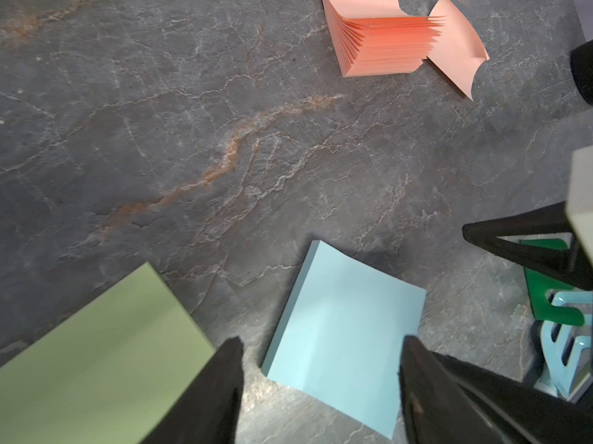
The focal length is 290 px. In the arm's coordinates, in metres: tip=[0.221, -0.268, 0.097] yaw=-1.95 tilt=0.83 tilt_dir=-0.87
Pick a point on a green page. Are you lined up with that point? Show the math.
Green page: pixel (93, 384)
Going straight down, the gripper lands at: (252, 316)
Error right in the picture ≈ -0.070 m
Error up in the picture ≈ -0.019 m
Picture right, in the arm's axes = (cos(yaw), sin(yaw)) = (cos(-1.95), sin(-1.95)) = (-0.370, -0.929)
Picture up, in the arm's axes = (-sin(yaw), cos(yaw)) = (0.929, -0.370)
Move = error right × picture right + error up × picture up = -0.070 × (-0.370, -0.929) + (-0.019) × (0.929, -0.370) = (0.008, 0.072) m
Target = tip + move = (0.221, -0.268) + (0.008, 0.072) = (0.229, -0.196) m
Length of the move = √(0.008² + 0.072²) = 0.072 m
Lined up (within 0.02 m)? 0.072 ≥ 0.02, so no
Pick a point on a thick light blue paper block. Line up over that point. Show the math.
Thick light blue paper block: pixel (352, 312)
Going straight down, the gripper lands at: (252, 316)
Error right in the picture ≈ 0.056 m
Error up in the picture ≈ 0.001 m
Picture right, in the arm's axes = (cos(yaw), sin(yaw)) = (cos(-1.95), sin(-1.95)) = (-0.370, -0.929)
Picture up, in the arm's axes = (-sin(yaw), cos(yaw)) = (0.929, -0.370)
Move = error right × picture right + error up × picture up = 0.056 × (-0.370, -0.929) + 0.001 × (0.929, -0.370) = (-0.020, -0.052) m
Target = tip + move = (0.221, -0.268) + (-0.020, -0.052) = (0.201, -0.320) m
Length of the move = √((-0.020)² + (-0.052)²) = 0.056 m
Already lined up (within 0.02 m)? 0.056 ≥ 0.02, so no
